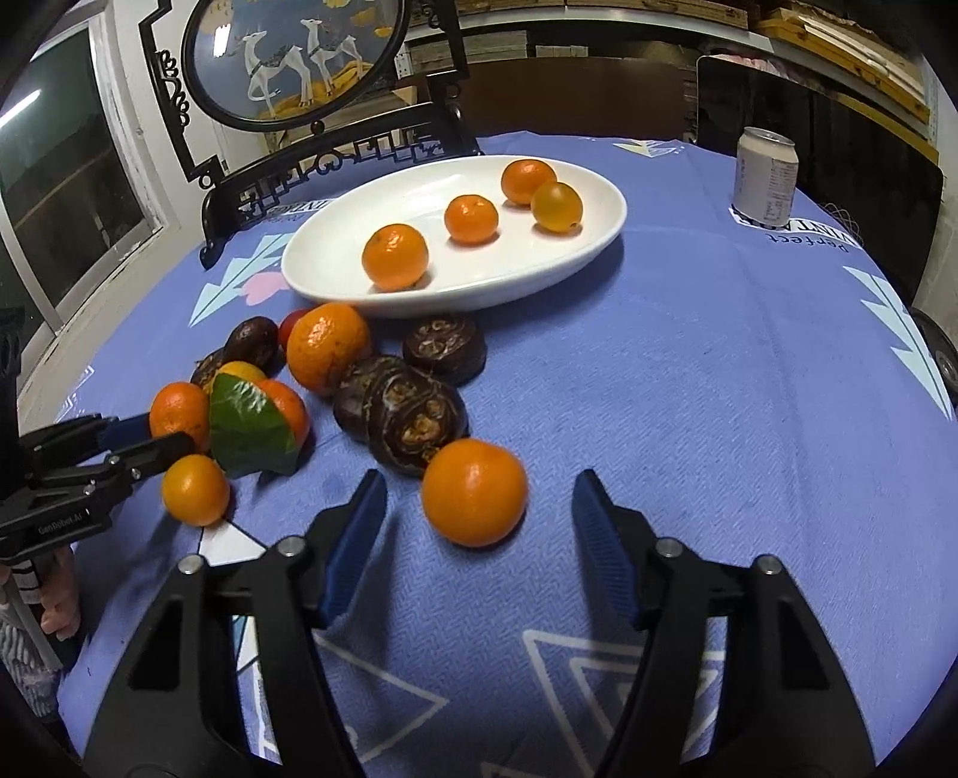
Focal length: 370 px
How far does the white oval plate lie from the point of view of this shot? No need to be exact.
163 millimetres
Can you tell how far the can is from the camera? No need to be exact.
221 millimetres
Guess how far the tangerine at (473,492) is from the lens. No need to be exact.
109 millimetres
Teleop here, how wide is the tangerine at (473,492) so I can set the jaws? No need to be exact.
35 millimetres
